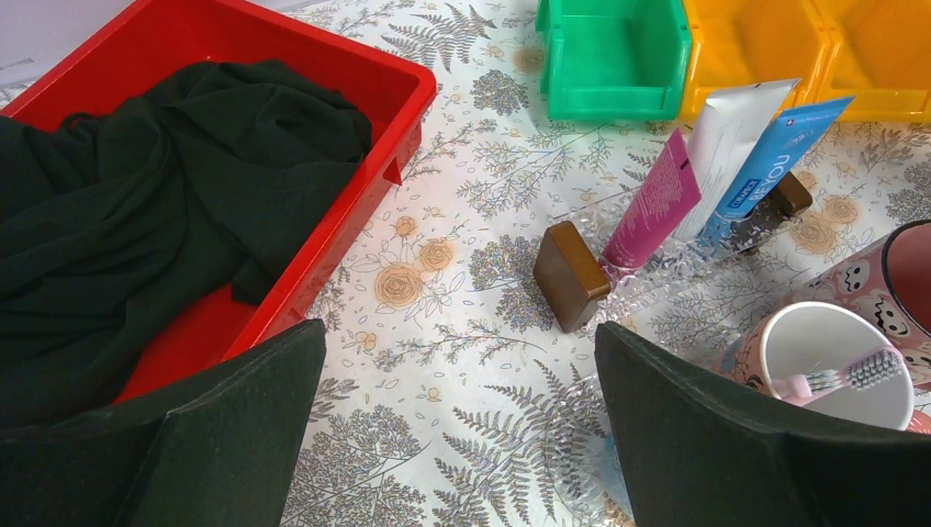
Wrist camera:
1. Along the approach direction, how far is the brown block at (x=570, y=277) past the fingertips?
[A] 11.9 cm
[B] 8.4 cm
[A]
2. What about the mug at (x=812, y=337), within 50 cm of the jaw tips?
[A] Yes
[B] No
[A]
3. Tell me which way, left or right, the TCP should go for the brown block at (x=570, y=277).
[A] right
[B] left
[A]
